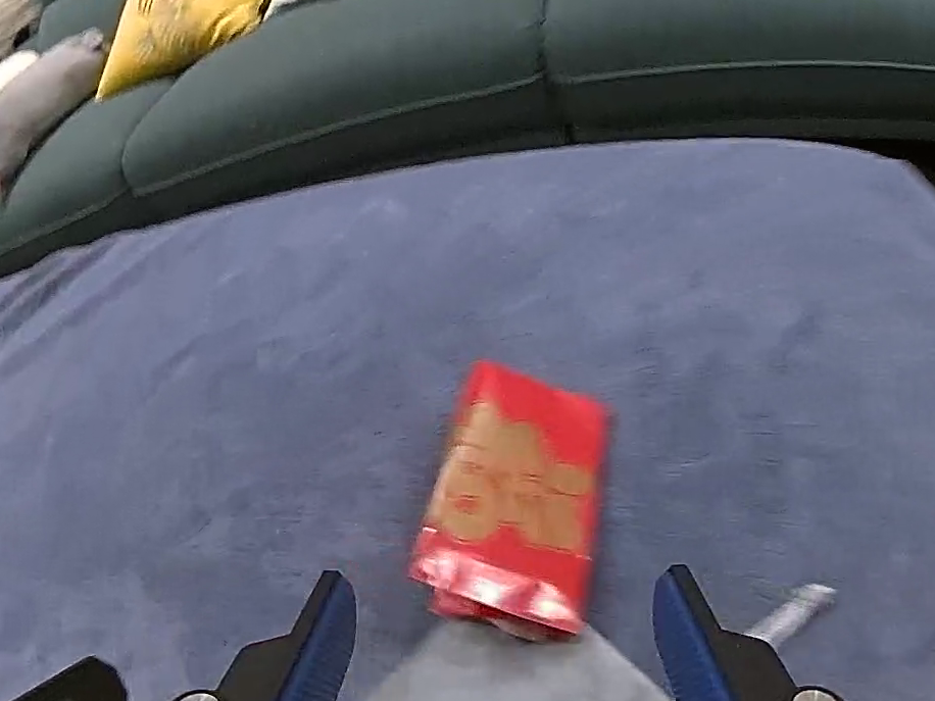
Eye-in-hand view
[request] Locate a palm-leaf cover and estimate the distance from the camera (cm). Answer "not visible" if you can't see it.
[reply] not visible
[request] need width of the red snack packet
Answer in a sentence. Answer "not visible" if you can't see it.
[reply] Measured across, the red snack packet comes to 5.4 cm.
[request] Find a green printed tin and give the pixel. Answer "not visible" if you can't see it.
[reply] not visible
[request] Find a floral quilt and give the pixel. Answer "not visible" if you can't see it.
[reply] not visible
